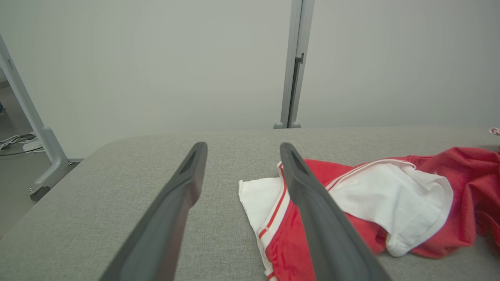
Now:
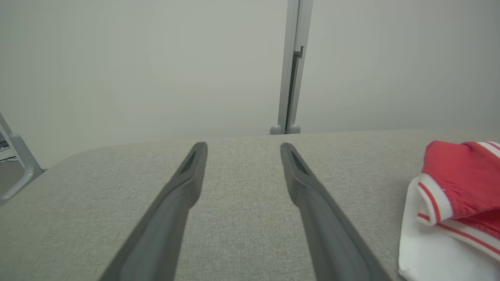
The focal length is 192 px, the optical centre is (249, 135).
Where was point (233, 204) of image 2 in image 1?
[245, 174]
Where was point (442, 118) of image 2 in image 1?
[432, 118]
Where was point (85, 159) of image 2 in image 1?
[124, 145]
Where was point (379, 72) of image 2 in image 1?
[372, 75]
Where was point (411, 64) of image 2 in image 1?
[401, 69]
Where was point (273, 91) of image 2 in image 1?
[277, 92]
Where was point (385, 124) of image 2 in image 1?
[378, 123]
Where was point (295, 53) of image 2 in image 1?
[297, 58]
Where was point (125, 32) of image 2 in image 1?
[150, 39]
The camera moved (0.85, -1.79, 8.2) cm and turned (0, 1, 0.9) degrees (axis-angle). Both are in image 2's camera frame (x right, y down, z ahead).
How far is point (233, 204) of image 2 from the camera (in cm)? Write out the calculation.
In image 1: (245, 174)
Lens distortion: small
Corrected for the turn = (245, 174) rotated by (0, -1, -0.9) degrees = (242, 174)
Disparity in y = 174 − 204 = -30 px
Pixels from centre = 174 − 135 = 39 px
Depth = (focal length × move down − pixels from centre × move ahead) ÷ disparity = (192 × (-1.79) − 39 × 8.2) ÷ (-30) = (-343.68 − 319.8) ÷ (-30) = -663.48 ÷ (-30) = 22.1 cm
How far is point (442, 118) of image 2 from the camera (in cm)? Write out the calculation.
In image 1: (432, 118)
Lens distortion: too large to triangulate
Estimated depth ≈ 70.9 cm
